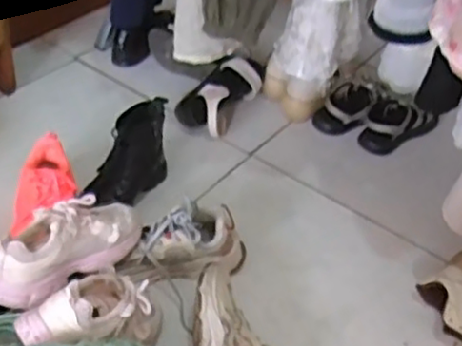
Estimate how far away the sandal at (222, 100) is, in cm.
138.3
